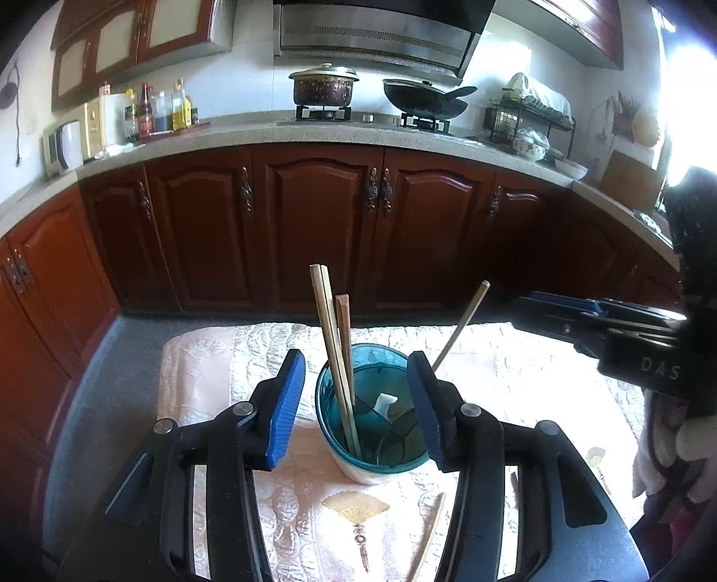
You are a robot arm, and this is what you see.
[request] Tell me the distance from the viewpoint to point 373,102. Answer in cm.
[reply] 108.8 centimeters.
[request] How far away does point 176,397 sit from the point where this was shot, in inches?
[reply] 11.9 inches.
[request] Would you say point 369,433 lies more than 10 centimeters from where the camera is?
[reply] Yes.
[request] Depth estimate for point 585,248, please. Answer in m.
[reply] 0.779 meters.
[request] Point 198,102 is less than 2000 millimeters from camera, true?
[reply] Yes.
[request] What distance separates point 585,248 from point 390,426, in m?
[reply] 1.051 meters.
